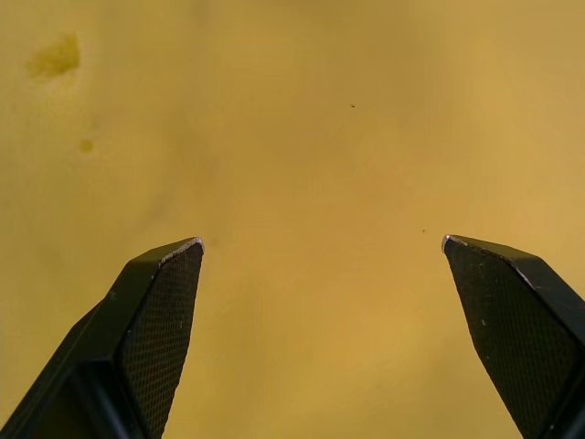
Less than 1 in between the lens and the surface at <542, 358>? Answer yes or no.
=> no
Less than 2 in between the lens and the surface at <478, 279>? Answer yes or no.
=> no
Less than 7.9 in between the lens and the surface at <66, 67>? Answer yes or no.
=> yes
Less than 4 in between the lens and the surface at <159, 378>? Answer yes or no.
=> yes
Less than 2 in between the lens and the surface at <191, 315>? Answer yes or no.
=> no
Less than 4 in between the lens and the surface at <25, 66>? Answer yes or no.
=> no
